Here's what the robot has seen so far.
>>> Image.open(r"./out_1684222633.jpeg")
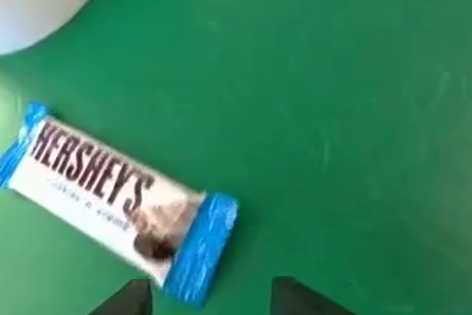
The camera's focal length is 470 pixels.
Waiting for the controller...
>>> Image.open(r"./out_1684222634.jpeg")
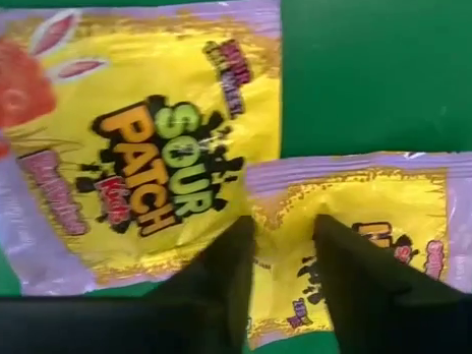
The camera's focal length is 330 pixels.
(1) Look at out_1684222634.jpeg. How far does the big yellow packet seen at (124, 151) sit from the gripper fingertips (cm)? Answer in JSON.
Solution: {"answer_cm": 5.7}
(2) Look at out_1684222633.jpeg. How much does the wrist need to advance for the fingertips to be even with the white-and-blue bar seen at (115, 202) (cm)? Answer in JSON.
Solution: {"answer_cm": 4.5}
